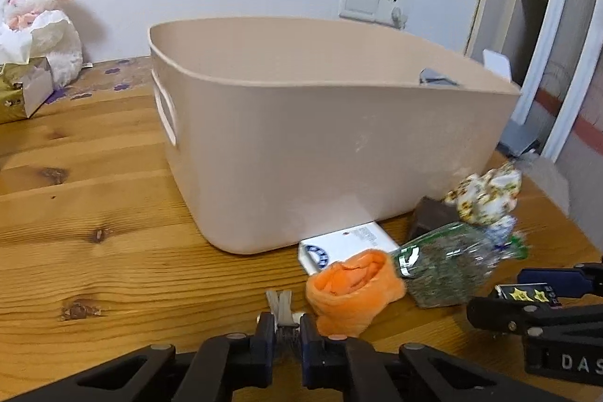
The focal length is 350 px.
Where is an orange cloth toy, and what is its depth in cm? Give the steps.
Pixel: (351, 291)
Opposite edges: (337, 262), (370, 324)
Span in pixels = √((370 - 337)² + (324 - 262)²) = 70 px
True span ≈ 3.9 cm
Distance from the camera = focal length × true span / span in pixels = 350 × 3.9 / 70 = 19.5 cm
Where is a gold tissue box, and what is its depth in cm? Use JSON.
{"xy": [12, 90], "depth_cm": 31.9}
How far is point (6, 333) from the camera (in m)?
0.15
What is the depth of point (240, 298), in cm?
20.0
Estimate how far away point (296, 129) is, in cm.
15.7
